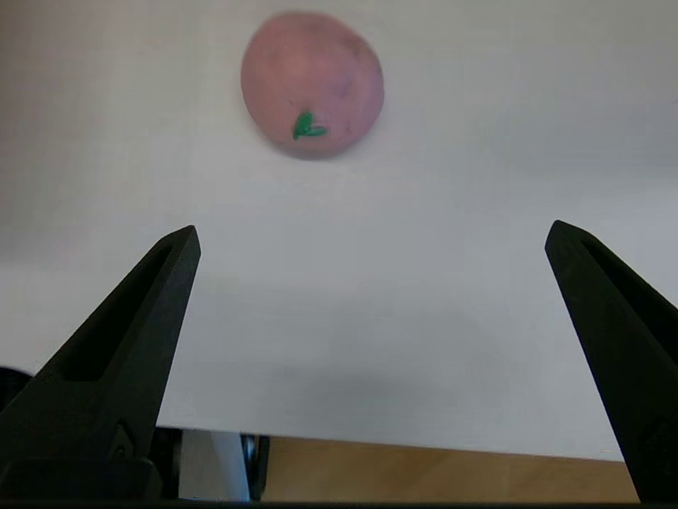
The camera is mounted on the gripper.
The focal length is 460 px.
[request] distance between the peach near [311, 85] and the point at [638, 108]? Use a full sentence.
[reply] A straight line from the peach near [311, 85] to the point at [638, 108] would be 21.7 cm long.
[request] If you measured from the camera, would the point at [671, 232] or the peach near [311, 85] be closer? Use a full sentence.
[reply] Of the point at [671, 232] and the peach near [311, 85], the lower depth value goes to the peach near [311, 85].
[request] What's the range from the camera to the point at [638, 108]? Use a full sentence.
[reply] In this image, the depth of the point at [638, 108] is roughly 29.6 cm.
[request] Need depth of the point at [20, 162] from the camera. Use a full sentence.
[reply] Measured from the camera, the point at [20, 162] is 25.8 cm away.
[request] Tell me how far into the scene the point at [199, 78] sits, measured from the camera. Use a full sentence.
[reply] The camera is separated from the point at [199, 78] by 26.7 cm.
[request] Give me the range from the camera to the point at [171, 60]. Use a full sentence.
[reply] The range from the camera to the point at [171, 60] is 26.5 cm.
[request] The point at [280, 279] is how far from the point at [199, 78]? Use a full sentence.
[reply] Measured point to point, the point at [199, 78] and the point at [280, 279] are 12.8 cm apart.
